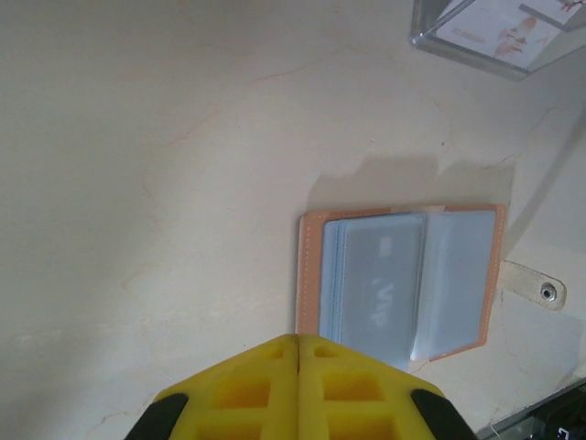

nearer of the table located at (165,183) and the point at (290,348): point at (290,348)
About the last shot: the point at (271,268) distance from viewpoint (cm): 17.5
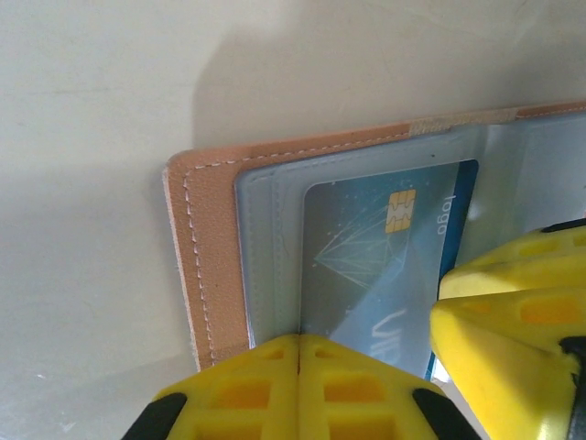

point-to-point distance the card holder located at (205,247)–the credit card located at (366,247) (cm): 3.9
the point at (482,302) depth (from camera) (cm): 8.6
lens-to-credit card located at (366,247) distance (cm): 9.0
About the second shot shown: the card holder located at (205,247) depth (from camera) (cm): 7.6
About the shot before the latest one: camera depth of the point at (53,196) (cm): 12.7
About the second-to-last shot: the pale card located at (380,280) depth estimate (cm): 19.7
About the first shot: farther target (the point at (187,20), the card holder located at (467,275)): card holder located at (467,275)
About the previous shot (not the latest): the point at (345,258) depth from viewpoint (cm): 18.4
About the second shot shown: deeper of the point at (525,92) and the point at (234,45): point at (525,92)
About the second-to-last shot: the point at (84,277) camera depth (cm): 13.6
